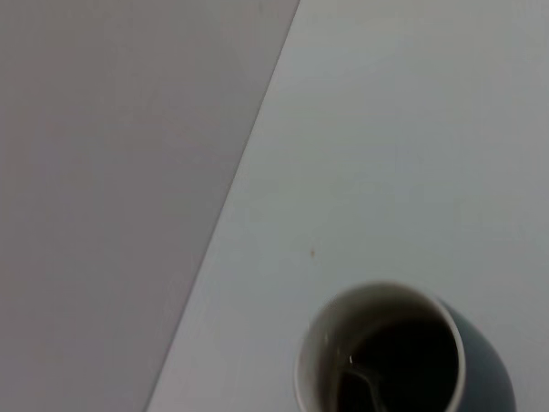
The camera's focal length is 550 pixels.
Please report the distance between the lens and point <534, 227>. 325 millimetres.
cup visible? Yes.
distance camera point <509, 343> 301 millimetres.
